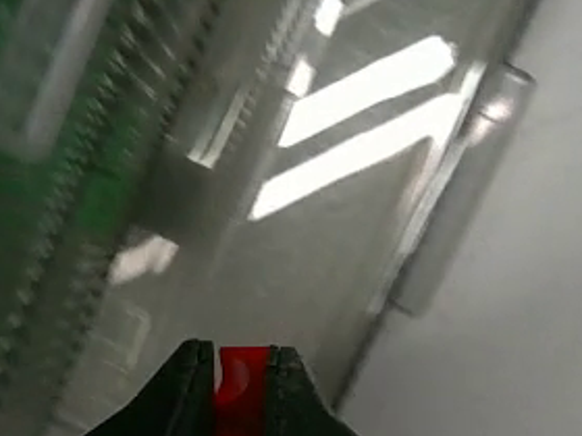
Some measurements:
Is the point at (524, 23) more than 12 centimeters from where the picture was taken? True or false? True.
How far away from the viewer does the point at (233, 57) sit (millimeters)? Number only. 272
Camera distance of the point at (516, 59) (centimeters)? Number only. 26.7
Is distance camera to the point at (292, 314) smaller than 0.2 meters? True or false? False.
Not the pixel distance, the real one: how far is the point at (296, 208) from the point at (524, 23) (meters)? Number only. 0.094
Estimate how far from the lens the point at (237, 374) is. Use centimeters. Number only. 13.3
